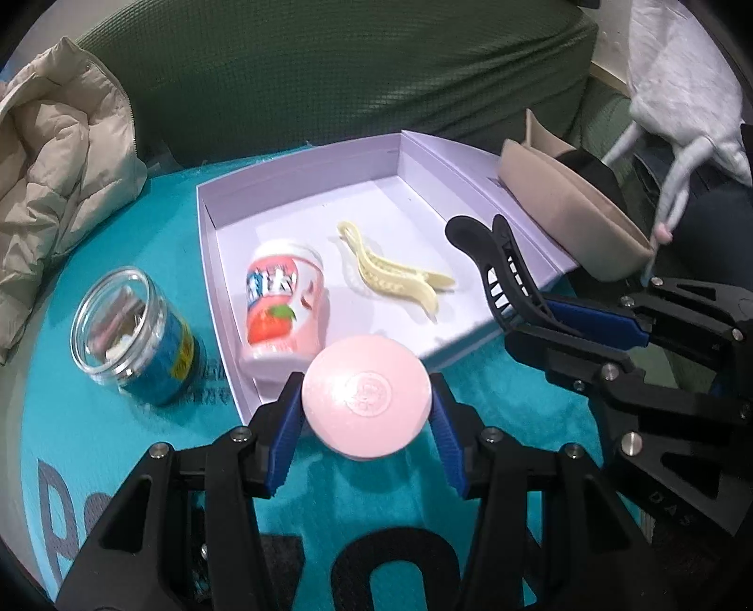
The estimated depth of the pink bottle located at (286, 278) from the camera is 17 centimetres.
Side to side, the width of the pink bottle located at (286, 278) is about 4 centimetres.
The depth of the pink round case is 10 centimetres.
